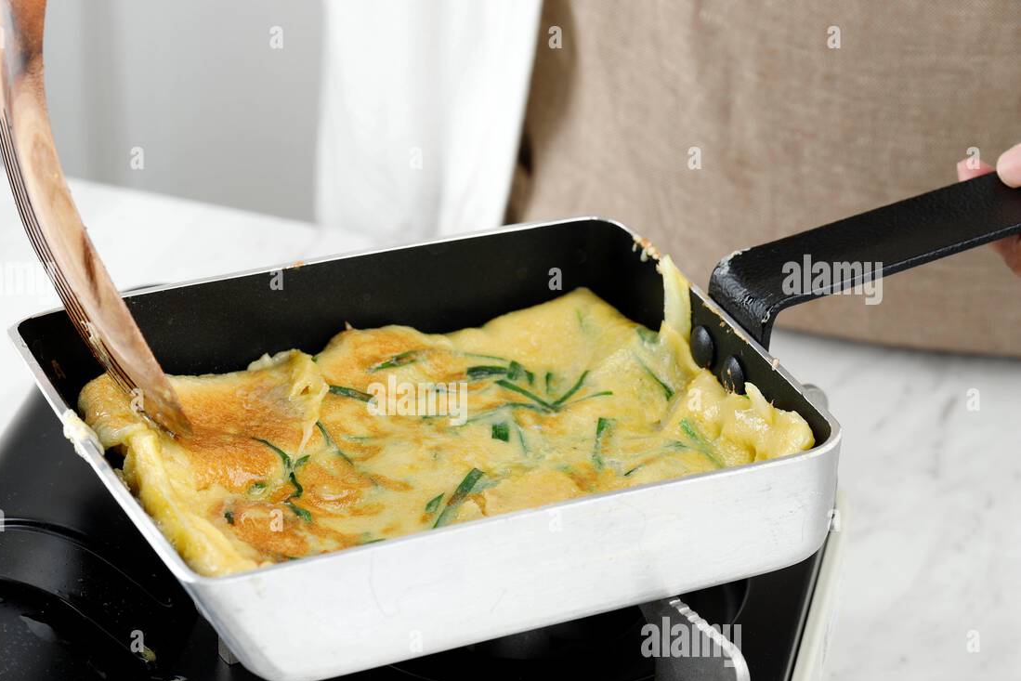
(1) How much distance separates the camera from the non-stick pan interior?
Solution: Looking through the camera, the non-stick pan interior is about 21 in away.
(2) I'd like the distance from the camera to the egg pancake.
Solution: From where the picture was taken, the egg pancake is about 20 in away.
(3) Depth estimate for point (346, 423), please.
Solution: Point (346, 423) has a depth from the camera of 20 in.
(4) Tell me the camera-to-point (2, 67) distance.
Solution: The z-distance from the camera to point (2, 67) is 17 in.
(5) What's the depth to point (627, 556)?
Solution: The distance between the lens and point (627, 556) is 17 in.
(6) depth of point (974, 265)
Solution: Point (974, 265) sits 27 in from the camera.
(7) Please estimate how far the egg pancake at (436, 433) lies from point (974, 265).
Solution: Point (974, 265) lies at a distance from the egg pancake at (436, 433) of about 10 in.
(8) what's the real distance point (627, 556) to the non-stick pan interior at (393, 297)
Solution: distance from point (627, 556) to the non-stick pan interior at (393, 297) is roughly 5 in
